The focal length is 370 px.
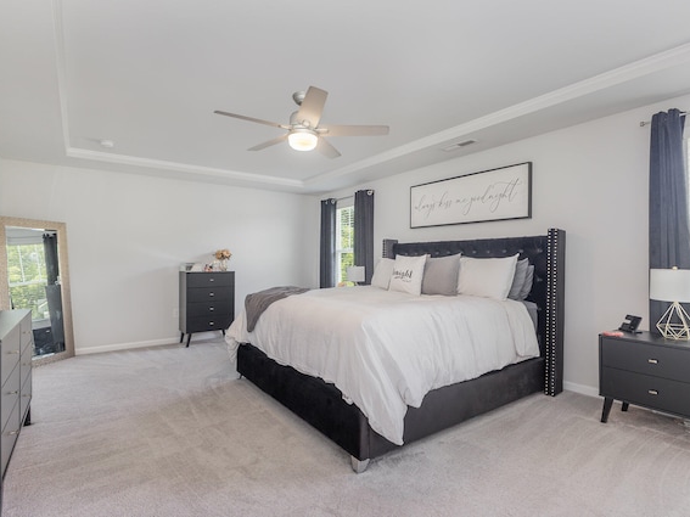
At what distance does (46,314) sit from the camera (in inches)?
172

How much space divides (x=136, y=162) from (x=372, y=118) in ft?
10.4

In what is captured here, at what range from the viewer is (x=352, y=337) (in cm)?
220

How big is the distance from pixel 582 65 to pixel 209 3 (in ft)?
7.83

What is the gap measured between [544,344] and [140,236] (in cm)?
511

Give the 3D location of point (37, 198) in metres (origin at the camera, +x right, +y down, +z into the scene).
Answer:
(-3.75, -0.72, 4.52)

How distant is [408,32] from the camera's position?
2184mm

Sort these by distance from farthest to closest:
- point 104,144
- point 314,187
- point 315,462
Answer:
point 314,187 > point 104,144 > point 315,462

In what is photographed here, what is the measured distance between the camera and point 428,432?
2.40 metres

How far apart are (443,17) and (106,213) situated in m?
4.78

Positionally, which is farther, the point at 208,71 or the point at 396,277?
the point at 396,277

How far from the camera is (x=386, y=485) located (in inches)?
77.8

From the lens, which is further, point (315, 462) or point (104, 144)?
point (104, 144)

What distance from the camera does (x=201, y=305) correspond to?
202 inches

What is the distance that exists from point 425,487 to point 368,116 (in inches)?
114

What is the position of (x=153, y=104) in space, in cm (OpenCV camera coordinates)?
(-161, -130, 312)

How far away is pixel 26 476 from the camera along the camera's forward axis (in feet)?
6.70

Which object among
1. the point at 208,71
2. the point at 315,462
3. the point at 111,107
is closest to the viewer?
the point at 315,462

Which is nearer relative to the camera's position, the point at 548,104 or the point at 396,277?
the point at 548,104

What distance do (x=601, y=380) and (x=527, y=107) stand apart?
2225mm

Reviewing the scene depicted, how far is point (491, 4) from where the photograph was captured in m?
1.96

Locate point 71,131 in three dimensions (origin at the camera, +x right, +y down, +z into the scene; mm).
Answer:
(-2764, -1275, 3744)

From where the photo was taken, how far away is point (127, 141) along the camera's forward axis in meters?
4.07
